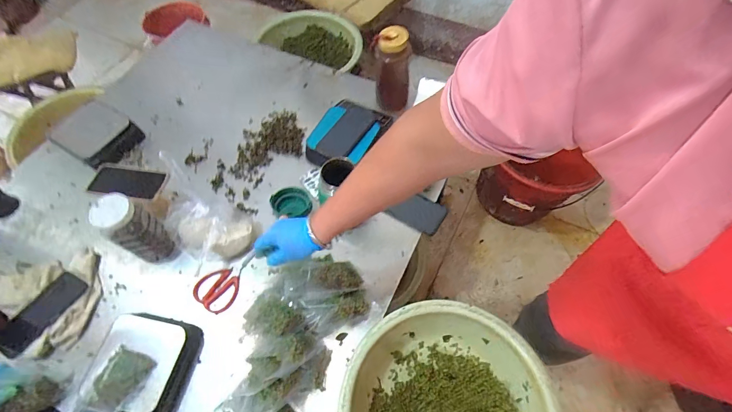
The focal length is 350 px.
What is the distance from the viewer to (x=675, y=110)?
7.27 inches

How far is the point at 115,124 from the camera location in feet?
2.86

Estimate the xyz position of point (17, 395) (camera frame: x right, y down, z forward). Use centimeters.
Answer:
(-58.5, 31.8, 58.8)

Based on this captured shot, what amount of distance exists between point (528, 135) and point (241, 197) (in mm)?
706

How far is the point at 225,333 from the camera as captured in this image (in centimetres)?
69.4

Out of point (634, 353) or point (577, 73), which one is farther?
point (634, 353)

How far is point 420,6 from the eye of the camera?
1.58 m

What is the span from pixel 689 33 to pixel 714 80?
26 millimetres

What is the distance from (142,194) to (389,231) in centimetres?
56.6

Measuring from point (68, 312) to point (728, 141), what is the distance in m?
0.96

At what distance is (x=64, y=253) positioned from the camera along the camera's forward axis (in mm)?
806

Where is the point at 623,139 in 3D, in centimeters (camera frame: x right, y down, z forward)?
(16.0, -4.2, 21.8)

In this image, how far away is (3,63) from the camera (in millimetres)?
1146

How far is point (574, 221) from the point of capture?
1.27m

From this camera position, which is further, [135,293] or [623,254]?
[135,293]

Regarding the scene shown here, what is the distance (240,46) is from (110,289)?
64.9 cm

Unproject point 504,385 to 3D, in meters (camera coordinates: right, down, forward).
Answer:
(0.285, 0.369, 0.723)

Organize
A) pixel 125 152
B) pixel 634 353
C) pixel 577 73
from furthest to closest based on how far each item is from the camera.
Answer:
pixel 125 152 > pixel 634 353 > pixel 577 73

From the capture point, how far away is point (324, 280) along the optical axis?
0.68 metres

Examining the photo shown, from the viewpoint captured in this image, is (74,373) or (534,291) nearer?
(74,373)

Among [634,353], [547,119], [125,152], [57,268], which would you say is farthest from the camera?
[125,152]

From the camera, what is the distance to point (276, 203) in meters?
0.79

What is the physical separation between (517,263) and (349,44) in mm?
994
